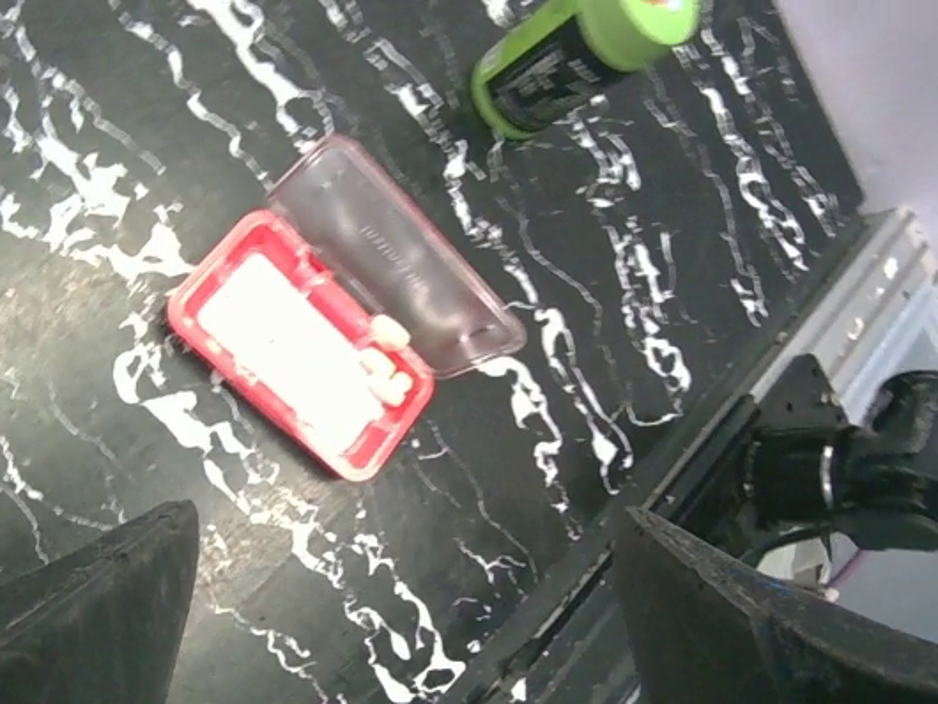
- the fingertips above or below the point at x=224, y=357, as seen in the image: below
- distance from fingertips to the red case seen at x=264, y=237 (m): 0.22
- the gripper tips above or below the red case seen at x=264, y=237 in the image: below
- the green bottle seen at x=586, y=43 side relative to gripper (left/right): right
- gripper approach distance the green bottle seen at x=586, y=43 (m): 0.27
